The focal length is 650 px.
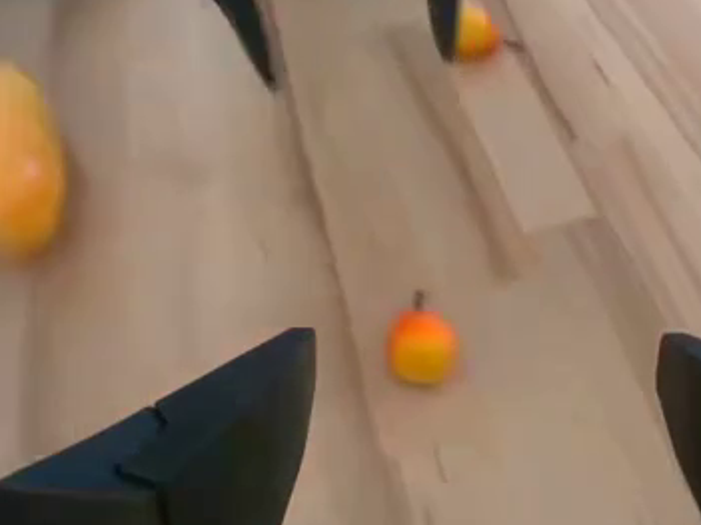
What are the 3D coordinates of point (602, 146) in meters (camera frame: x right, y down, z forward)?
(0.140, -0.064, 0.342)

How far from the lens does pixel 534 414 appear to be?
263 mm

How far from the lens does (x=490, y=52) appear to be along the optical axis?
1.282 ft

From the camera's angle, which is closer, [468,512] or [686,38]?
[468,512]

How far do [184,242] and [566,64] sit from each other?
246 mm

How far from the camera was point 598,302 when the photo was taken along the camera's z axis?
0.950 feet

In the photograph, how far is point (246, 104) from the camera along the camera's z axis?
1.249ft

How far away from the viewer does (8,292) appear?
1.051ft

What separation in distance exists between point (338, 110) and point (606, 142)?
0.500ft

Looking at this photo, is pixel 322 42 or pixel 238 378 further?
pixel 322 42

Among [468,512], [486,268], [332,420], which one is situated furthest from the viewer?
[486,268]

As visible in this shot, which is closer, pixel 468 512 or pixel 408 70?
pixel 468 512

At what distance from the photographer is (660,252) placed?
0.30 meters

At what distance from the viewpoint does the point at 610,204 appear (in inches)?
12.59

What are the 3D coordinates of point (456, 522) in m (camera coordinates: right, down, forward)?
(0.041, 0.098, 0.244)

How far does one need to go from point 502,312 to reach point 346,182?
0.356 ft

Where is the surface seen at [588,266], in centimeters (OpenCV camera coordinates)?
(11.5, 0.2, 30.0)

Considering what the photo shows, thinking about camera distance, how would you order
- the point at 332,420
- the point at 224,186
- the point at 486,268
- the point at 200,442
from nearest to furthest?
the point at 200,442
the point at 332,420
the point at 486,268
the point at 224,186

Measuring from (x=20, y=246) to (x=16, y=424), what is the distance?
0.08 meters

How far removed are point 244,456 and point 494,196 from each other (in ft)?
0.89

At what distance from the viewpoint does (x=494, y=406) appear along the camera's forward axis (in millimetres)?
267

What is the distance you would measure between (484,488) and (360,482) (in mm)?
48

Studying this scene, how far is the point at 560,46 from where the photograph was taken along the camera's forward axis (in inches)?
15.43
